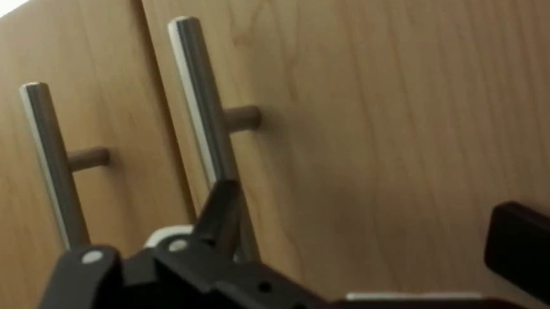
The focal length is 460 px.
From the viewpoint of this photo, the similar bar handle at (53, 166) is 8.0 in away.
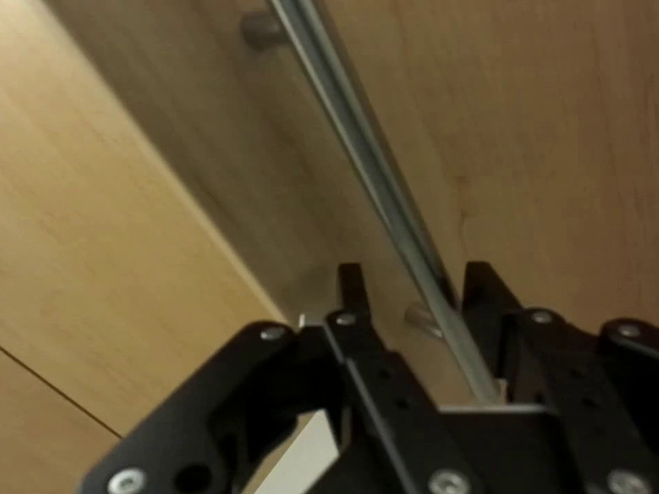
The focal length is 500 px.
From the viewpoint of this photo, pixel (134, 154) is 31.3 in away.
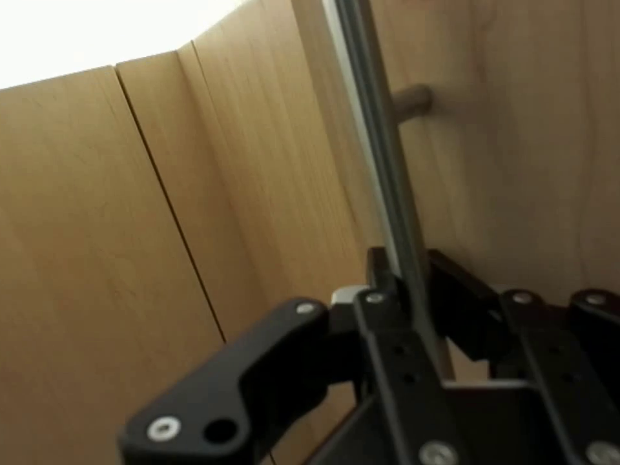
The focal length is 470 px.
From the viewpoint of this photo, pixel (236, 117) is 19.4 in away.
